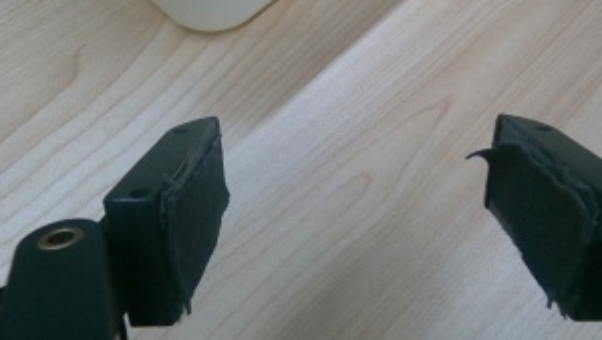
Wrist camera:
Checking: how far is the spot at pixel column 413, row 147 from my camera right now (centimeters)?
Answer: The range from the camera to the spot at pixel column 413, row 147 is 17.5 cm.
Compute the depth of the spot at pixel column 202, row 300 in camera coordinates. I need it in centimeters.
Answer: The z-distance from the camera to the spot at pixel column 202, row 300 is 15.8 cm.
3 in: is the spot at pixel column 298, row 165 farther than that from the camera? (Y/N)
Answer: Y
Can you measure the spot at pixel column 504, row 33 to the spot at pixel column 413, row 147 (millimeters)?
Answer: A string stretched from the spot at pixel column 504, row 33 to the spot at pixel column 413, row 147 would measure 75 mm.
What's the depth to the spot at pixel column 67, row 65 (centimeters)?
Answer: The spot at pixel column 67, row 65 has a depth from the camera of 19.6 cm.
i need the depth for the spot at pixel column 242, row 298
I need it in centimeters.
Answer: The z-distance from the camera to the spot at pixel column 242, row 298 is 15.8 cm.
